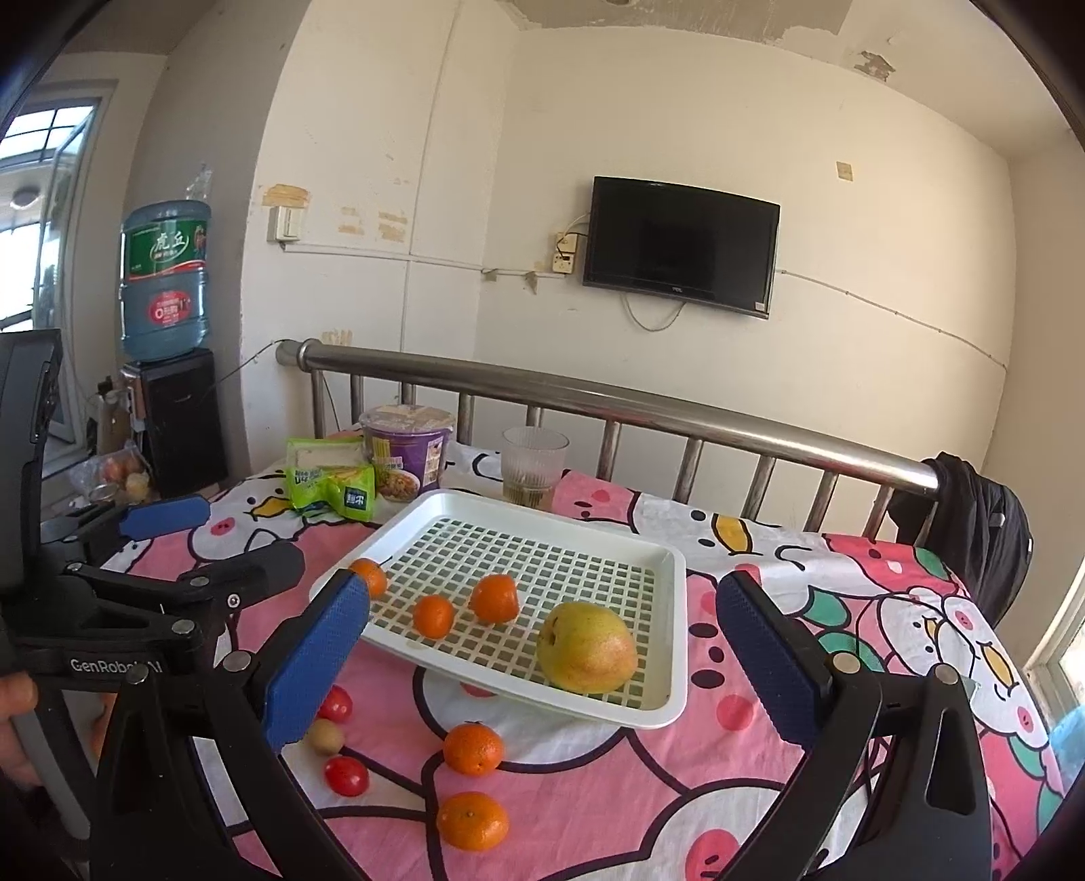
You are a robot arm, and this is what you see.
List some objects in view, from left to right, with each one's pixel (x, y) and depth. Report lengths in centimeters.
- brown round fruit: [324, 736], 20.0 cm
- green snack package: [336, 474], 46.2 cm
- red cherry tomato: [337, 706], 22.5 cm
- red cherry tomato: [346, 776], 17.5 cm
- white plastic tray: [443, 543], 45.4 cm
- brown round fruit: [470, 749], 20.8 cm
- clear plastic cup: [533, 459], 50.6 cm
- black flat-screen television: [692, 244], 137.8 cm

